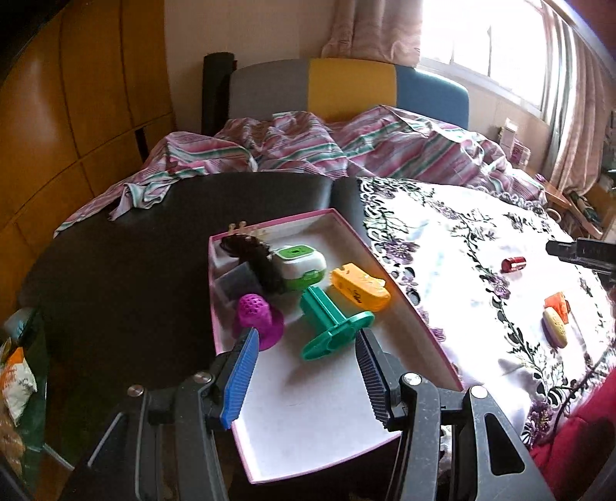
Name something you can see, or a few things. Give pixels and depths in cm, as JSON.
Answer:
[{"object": "counter", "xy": [115, 269], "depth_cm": 32.0}, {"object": "pink box", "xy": [308, 404], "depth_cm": 18.6}]

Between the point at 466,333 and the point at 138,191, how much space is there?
2.325ft

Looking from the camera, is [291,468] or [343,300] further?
[343,300]

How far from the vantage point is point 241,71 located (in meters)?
0.786

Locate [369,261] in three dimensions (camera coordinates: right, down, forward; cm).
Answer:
(7.7, -1.0, 28.5)

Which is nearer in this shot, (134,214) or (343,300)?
(343,300)

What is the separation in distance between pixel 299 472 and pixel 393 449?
83 mm

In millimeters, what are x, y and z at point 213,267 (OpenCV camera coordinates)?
(-117, -3, 283)

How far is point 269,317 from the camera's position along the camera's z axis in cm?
22.4

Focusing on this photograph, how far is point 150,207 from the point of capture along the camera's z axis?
0.464m

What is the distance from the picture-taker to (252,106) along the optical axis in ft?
2.839

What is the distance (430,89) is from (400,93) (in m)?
0.157

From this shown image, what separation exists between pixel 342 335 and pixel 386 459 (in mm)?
125

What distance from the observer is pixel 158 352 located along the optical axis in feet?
0.730

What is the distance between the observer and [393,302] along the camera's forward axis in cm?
24.6

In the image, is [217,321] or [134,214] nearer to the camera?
[217,321]

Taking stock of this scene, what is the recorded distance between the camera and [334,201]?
0.441m

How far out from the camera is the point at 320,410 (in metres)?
0.181
